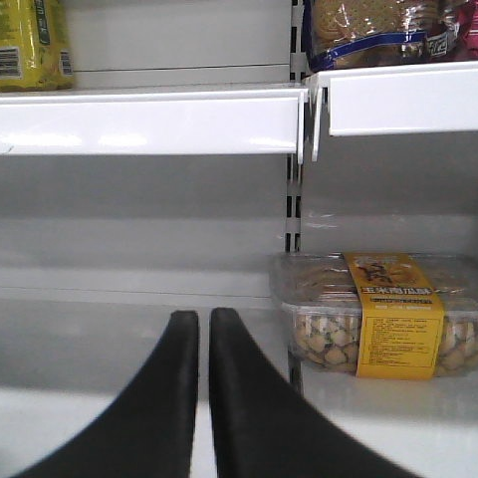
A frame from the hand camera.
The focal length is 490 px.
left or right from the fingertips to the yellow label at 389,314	Right.
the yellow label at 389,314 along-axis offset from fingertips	0.303 meters.
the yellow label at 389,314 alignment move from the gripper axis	Right by 0.180 meters, down by 0.174 meters.
